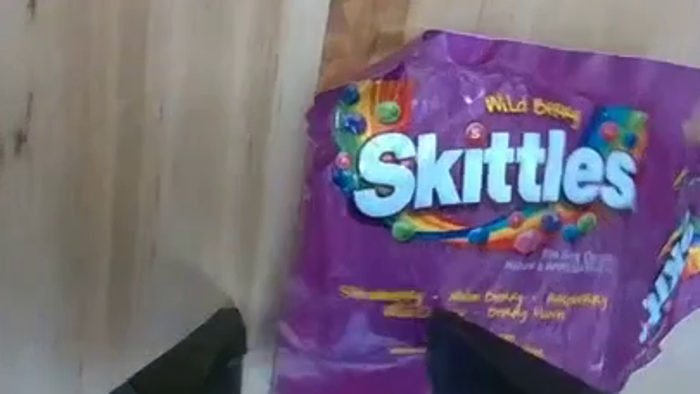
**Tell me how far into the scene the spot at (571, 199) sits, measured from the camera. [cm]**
~10.8 cm

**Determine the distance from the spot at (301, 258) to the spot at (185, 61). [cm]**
~3.7 cm

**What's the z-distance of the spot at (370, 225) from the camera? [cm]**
~9.4 cm

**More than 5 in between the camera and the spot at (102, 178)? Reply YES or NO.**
NO

